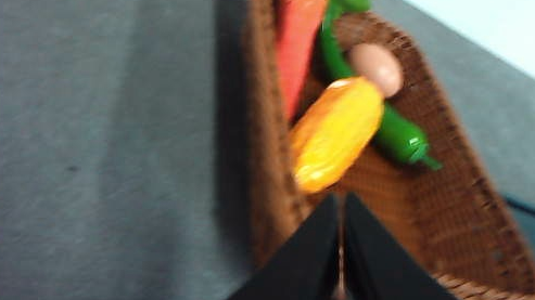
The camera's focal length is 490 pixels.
1. Give the pixel coordinates of the corn. It may not be in the frame, in which case answer 'n/a'.
[335, 135]
2. Can you see a green vegetable? (Y/N)
Y.
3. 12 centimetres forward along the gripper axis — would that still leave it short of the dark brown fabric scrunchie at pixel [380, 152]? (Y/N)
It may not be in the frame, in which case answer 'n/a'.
n/a
